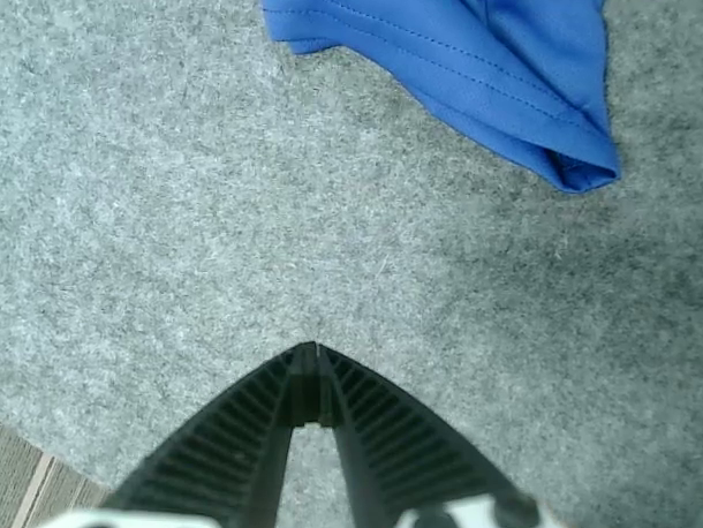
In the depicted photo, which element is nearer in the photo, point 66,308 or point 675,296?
point 675,296

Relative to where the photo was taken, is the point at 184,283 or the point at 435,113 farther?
the point at 184,283

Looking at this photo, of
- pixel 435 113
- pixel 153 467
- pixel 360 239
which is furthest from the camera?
pixel 360 239

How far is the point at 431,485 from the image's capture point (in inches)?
3.34

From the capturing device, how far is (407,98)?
203 mm

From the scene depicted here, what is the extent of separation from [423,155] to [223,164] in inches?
3.30

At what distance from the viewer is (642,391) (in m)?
0.19

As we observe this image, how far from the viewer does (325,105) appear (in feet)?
0.69

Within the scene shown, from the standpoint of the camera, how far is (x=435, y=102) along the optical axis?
185 millimetres

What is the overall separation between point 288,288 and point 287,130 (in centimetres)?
6.5

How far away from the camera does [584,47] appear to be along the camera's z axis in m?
0.18

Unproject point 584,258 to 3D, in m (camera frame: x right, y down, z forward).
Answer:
(0.087, -0.002, 0.195)

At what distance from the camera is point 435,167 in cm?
20.3

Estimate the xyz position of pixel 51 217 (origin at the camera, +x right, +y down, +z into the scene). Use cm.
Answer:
(-13.6, -2.1, 23.6)

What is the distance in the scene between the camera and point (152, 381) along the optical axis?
23.3cm

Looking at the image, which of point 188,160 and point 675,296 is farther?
point 188,160

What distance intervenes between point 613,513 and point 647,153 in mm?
135

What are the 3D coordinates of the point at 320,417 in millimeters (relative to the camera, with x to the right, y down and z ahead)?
(-7, 36, 121)

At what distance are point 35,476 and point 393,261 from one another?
1132 mm

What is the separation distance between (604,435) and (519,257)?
74 millimetres

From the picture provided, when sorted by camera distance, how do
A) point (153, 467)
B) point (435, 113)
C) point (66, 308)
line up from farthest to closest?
point (66, 308) > point (435, 113) > point (153, 467)

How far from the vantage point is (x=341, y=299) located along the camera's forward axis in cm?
21.3

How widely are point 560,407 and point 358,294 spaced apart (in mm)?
88
